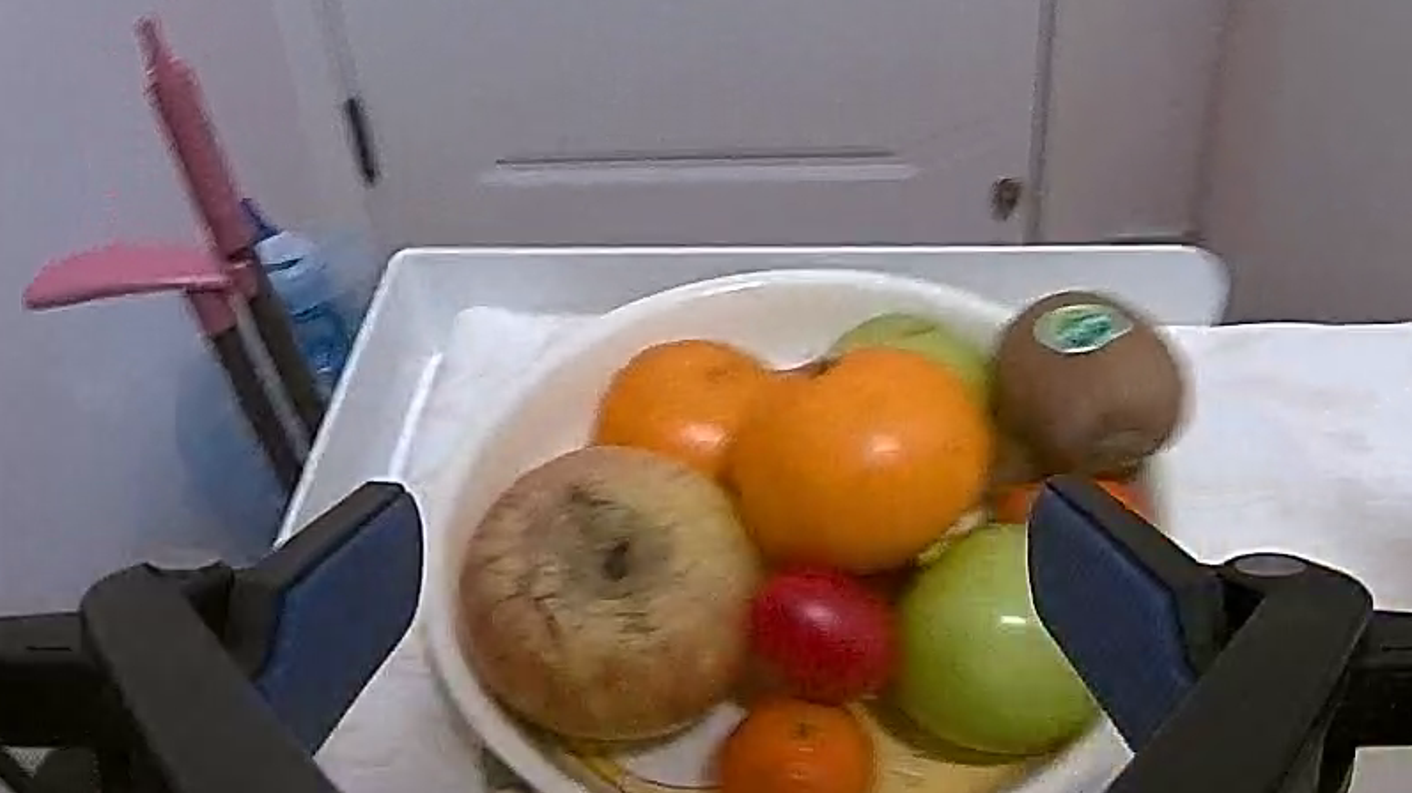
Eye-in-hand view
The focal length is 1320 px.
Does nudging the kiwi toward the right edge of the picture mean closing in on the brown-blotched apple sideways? No.
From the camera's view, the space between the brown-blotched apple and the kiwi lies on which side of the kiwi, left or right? Left.
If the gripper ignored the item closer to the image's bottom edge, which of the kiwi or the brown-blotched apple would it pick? The kiwi.
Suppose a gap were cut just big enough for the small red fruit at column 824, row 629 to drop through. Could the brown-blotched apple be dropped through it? No.
